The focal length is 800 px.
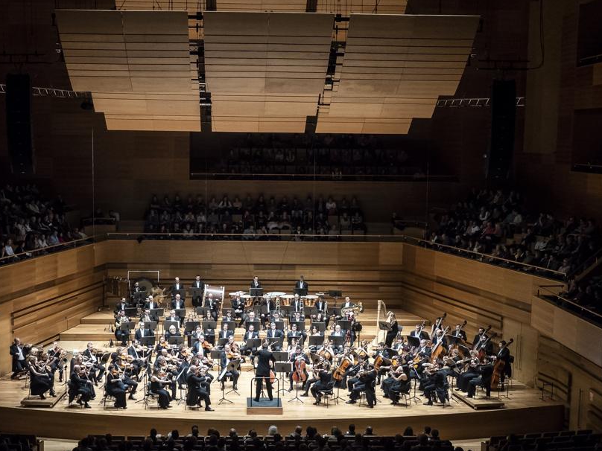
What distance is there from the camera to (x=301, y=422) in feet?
41.3

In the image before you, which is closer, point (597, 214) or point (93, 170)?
point (597, 214)

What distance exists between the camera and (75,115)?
798 inches

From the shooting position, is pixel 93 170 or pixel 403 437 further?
pixel 93 170

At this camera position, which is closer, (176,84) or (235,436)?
(235,436)

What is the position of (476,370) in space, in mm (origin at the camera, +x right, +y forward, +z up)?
(2949, 13709, -2443)

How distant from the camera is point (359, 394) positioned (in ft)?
44.0

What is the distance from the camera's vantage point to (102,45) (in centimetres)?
1613

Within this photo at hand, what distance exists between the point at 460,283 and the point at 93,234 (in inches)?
342

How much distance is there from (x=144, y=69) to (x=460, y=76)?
673 centimetres

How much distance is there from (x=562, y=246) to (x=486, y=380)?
321cm

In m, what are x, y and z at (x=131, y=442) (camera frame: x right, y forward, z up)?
(-2.15, 10.08, -2.76)

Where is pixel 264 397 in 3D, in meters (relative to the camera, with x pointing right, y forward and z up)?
(-0.61, 13.51, -2.90)

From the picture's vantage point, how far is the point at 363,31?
52.9ft

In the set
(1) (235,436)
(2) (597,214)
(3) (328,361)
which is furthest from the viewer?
(2) (597,214)

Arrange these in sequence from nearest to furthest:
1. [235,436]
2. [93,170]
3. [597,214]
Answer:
[235,436], [597,214], [93,170]

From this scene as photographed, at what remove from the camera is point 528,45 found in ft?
64.3

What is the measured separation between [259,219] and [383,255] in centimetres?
319

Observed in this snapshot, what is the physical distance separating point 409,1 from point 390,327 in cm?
883

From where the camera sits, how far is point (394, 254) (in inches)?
779

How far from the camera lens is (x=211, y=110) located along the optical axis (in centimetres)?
1928

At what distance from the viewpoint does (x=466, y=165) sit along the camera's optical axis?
21027 millimetres

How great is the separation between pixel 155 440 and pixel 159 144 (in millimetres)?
11882
